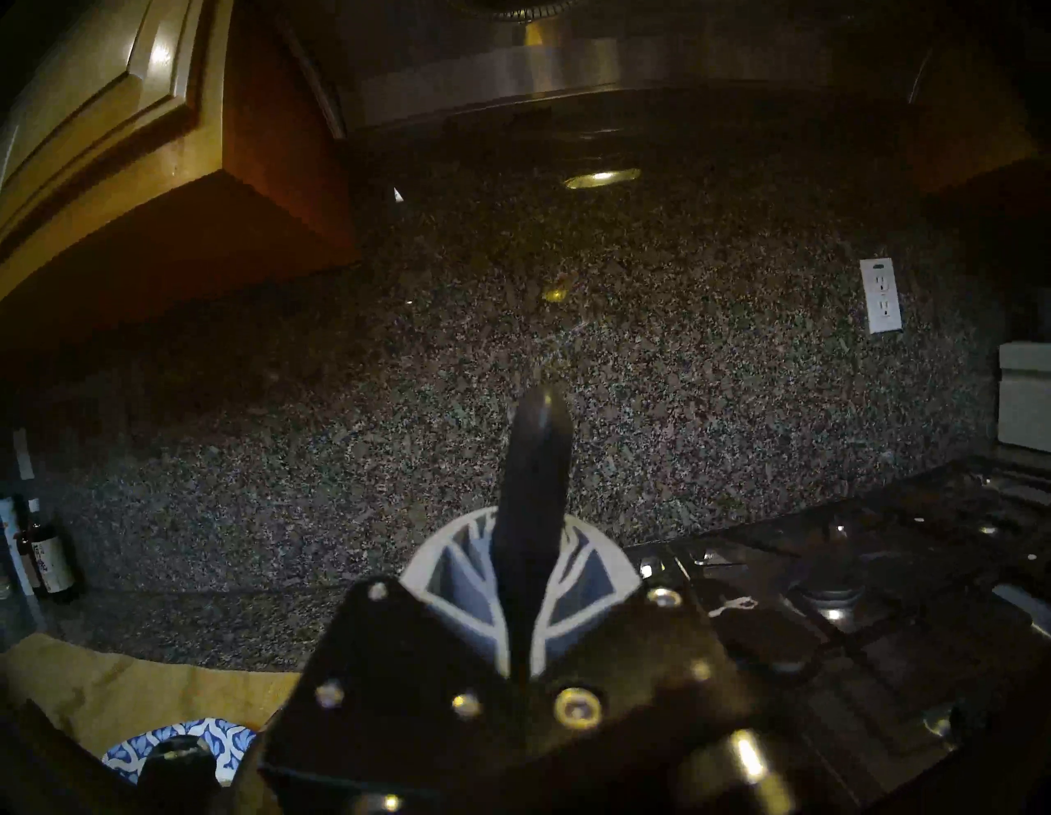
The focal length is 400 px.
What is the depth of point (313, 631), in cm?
46.4
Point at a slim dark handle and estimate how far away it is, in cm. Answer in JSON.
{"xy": [527, 533], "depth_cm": 9.8}
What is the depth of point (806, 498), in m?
0.552
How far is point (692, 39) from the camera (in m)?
0.423
